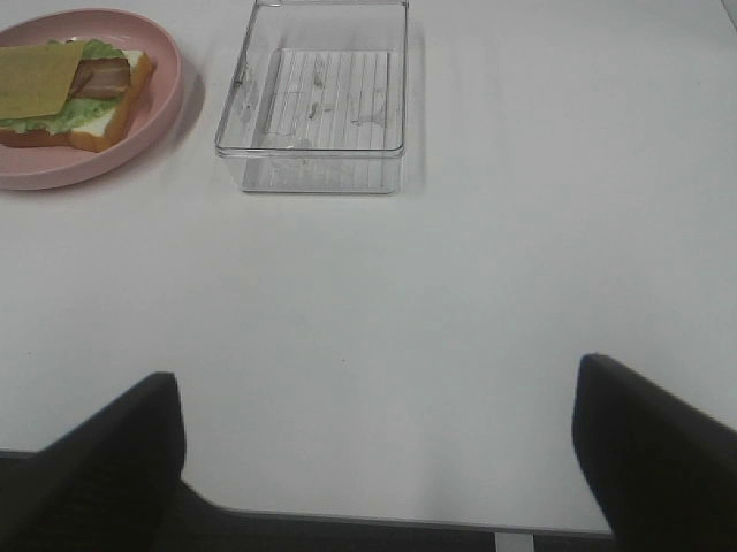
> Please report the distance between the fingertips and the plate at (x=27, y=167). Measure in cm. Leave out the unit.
43.3
